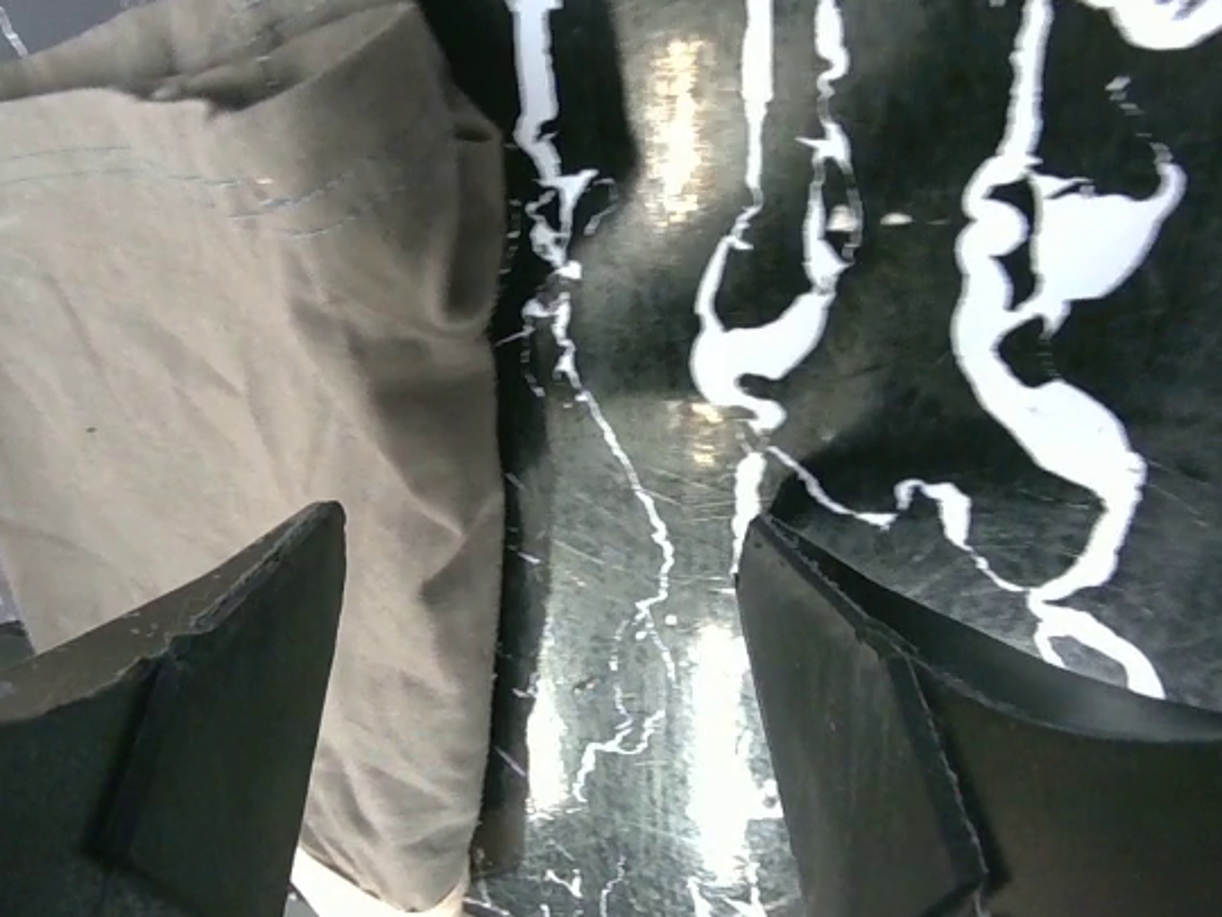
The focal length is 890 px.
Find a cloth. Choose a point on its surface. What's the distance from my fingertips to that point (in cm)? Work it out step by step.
Where the fingertips would meet: pixel (534, 535), depth ~ 14.9 cm
Cloth: pixel (198, 234), depth ~ 18.1 cm
Ahead = object depth - fingertip depth = 18.1 - 14.9 = 3.2 cm
Right of the fingertips ~ -6.9 cm
Down from the fingertips ~ -5.7 cm
Total distance = sqrt(ahead**2 + right**2 + down**2) = sqrt(3.2**2 + (-6.9)**2 + (-5.7)**2) = 9.5 cm
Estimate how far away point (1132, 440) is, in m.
0.12
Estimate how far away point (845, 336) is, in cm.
13.2
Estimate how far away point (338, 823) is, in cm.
23.2
